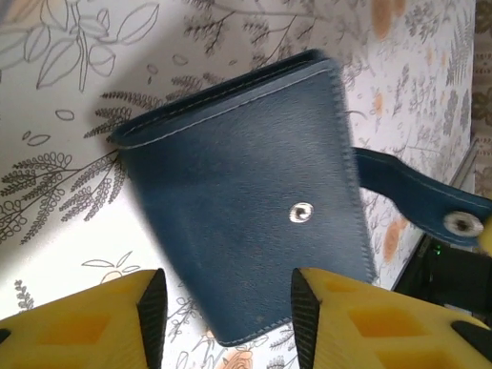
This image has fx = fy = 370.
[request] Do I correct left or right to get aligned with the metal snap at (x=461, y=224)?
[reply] right
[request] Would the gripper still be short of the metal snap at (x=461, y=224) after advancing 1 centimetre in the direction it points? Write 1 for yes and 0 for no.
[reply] 1
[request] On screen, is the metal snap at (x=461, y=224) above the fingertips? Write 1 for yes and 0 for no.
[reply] 1
